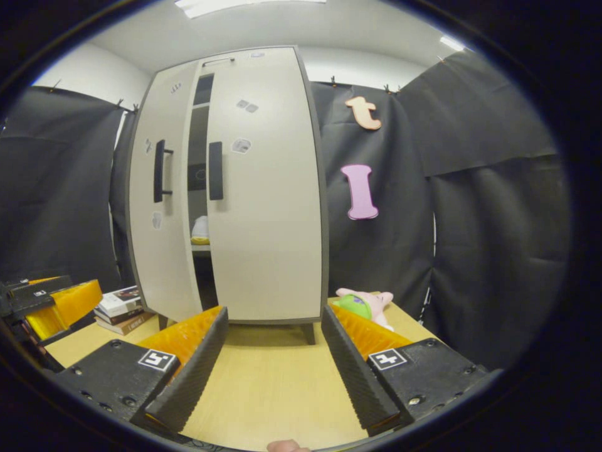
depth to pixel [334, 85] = 41.7in
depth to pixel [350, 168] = 39.2in
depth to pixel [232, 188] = 16.2in
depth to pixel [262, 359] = 16.0in
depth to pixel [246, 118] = 15.9in
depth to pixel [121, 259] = 28.1in
